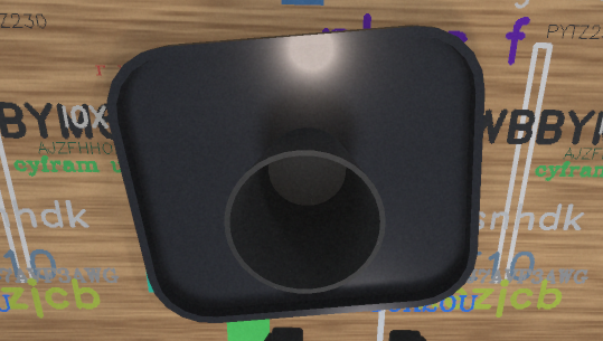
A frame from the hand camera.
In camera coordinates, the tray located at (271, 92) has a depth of 31 cm.
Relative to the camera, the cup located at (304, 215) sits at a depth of 33 cm.
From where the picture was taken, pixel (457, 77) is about 31 cm away.
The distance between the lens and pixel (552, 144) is 32 cm.
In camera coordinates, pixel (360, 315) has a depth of 38 cm.
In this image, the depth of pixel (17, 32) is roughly 31 cm.
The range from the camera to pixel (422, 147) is 32 cm.
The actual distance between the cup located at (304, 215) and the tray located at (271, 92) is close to 9 cm.
